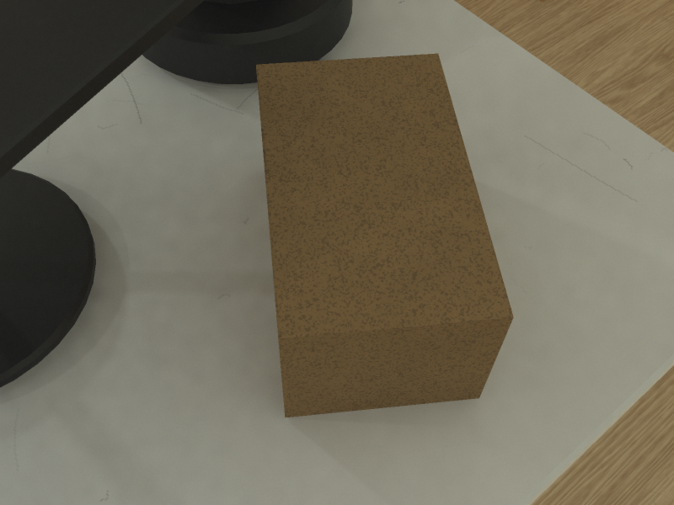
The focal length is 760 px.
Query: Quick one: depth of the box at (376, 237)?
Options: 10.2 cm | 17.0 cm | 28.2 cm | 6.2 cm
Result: 28.2 cm
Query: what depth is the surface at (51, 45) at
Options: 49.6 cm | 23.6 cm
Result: 23.6 cm
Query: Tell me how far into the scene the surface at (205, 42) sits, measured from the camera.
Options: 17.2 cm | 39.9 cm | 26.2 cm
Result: 39.9 cm
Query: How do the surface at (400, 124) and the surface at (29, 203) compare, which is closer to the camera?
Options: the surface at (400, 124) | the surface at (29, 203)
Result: the surface at (400, 124)
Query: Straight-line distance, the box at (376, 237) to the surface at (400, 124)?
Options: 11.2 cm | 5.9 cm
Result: 5.9 cm
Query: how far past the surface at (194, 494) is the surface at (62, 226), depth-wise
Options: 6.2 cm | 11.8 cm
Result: 6.2 cm
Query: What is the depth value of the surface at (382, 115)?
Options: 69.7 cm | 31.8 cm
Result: 31.8 cm
